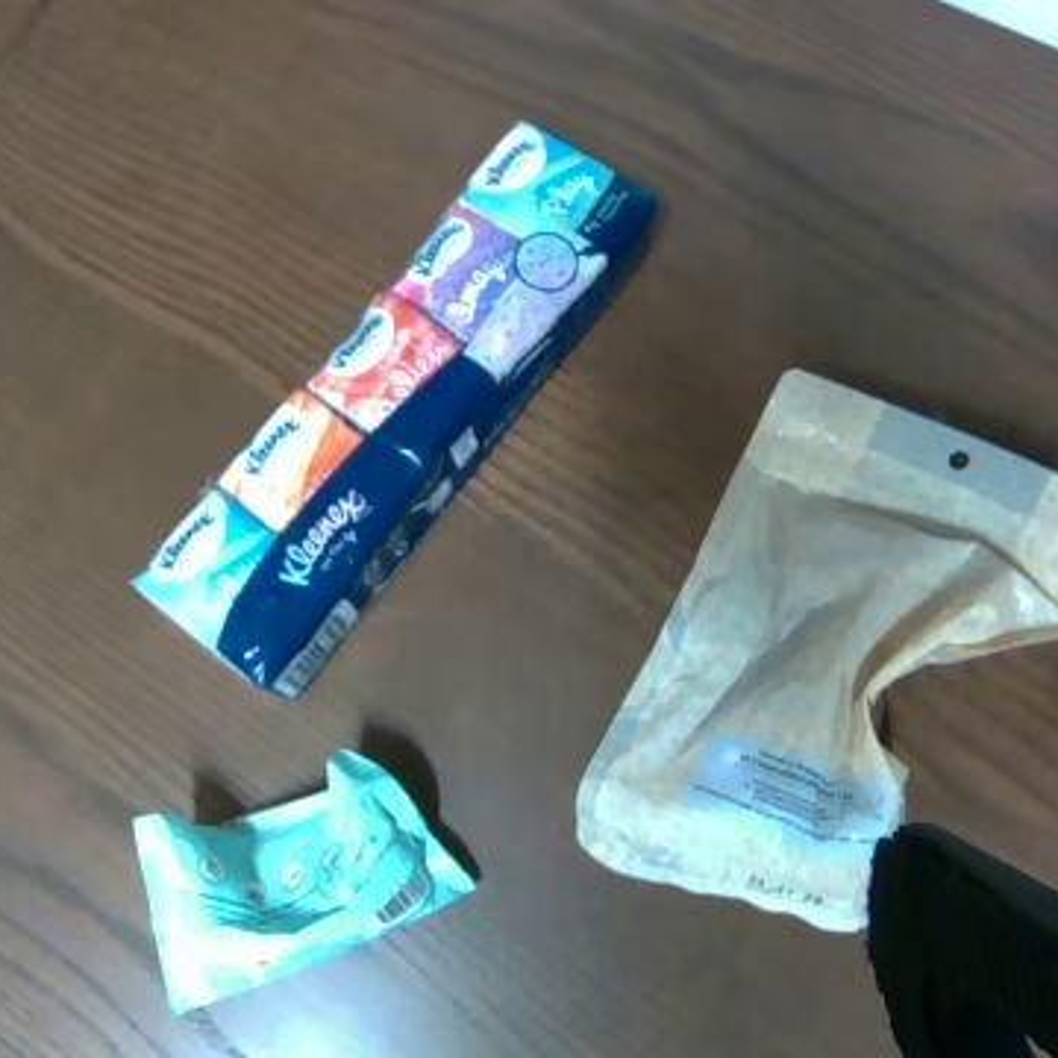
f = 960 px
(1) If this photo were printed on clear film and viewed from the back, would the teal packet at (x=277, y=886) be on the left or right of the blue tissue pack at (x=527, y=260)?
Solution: right
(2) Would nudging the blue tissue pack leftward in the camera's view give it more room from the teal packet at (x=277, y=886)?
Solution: no
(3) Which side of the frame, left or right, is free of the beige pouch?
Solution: left
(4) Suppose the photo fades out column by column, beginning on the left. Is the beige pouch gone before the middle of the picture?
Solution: no
